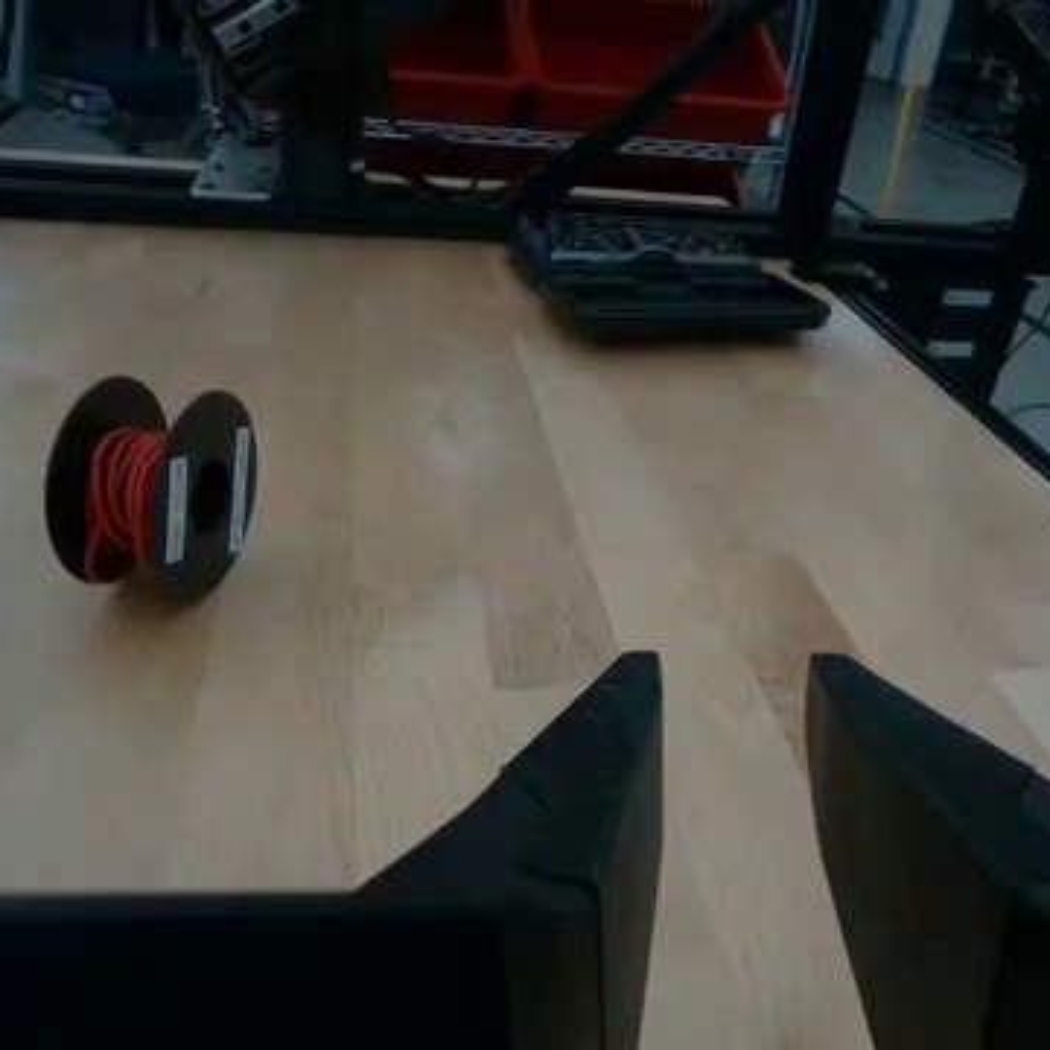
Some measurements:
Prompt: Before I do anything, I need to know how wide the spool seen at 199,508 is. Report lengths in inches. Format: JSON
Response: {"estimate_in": 2.4}

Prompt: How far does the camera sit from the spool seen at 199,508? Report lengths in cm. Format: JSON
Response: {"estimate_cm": 29.7}

